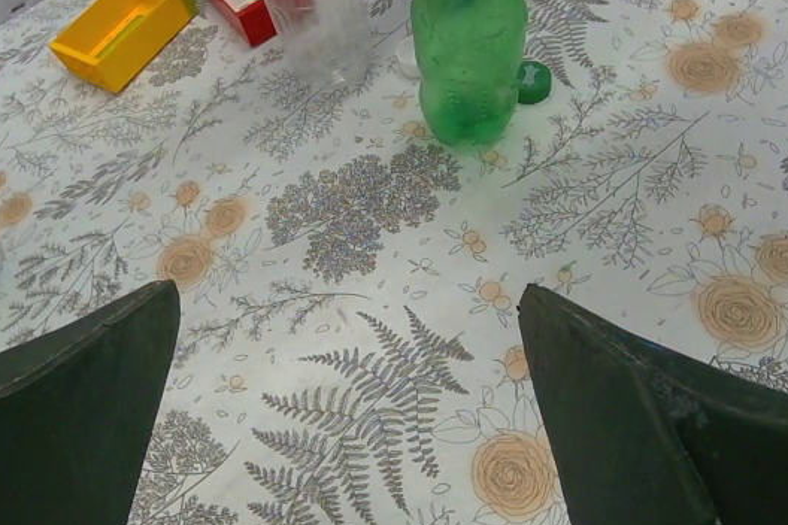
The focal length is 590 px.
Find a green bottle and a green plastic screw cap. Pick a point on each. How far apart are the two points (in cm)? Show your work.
Green bottle: pixel (467, 20), depth ≈ 29.7 cm
Green plastic screw cap: pixel (535, 76), depth ≈ 39.1 cm
Difference in the image plane ≈ 6.3 cm
Depth difference = 39.1 - 29.7 = 9.4 cm
Total distance = sqrt(difference in the image plane^2 + depth difference^2) = sqrt(6.3^2 + 9.4^2) = 11.3 cm
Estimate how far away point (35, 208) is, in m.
0.440
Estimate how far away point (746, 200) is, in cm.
33.3
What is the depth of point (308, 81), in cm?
44.2
